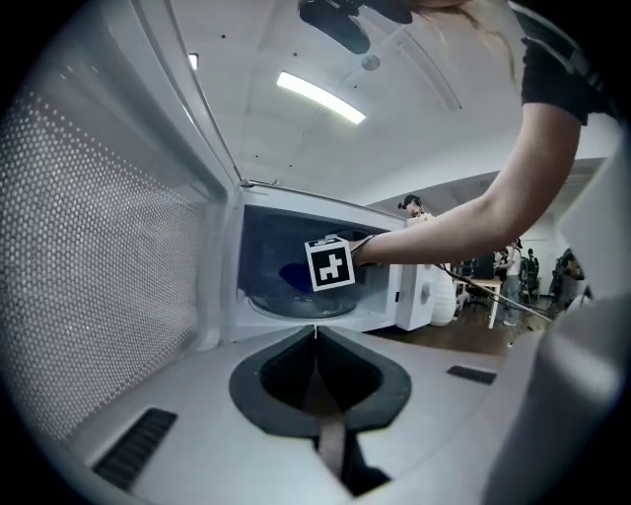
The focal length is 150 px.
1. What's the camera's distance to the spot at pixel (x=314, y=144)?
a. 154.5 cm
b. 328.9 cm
b.
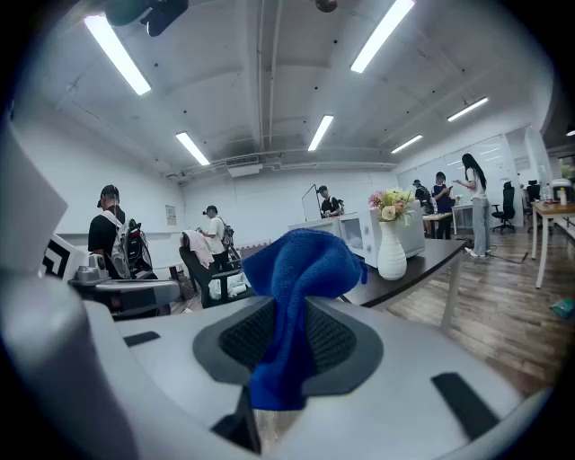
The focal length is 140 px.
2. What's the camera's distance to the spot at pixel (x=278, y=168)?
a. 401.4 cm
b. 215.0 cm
a.
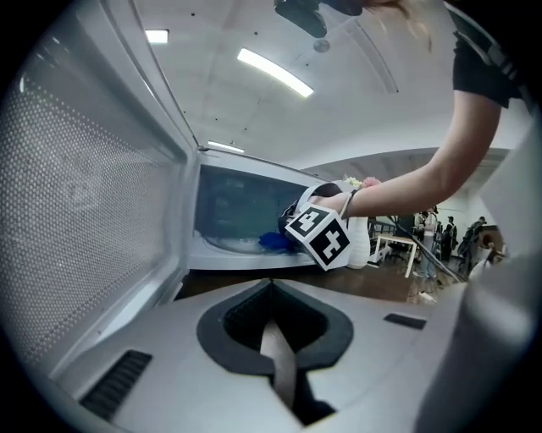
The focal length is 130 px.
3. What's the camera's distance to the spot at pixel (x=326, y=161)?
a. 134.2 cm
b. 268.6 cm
b.
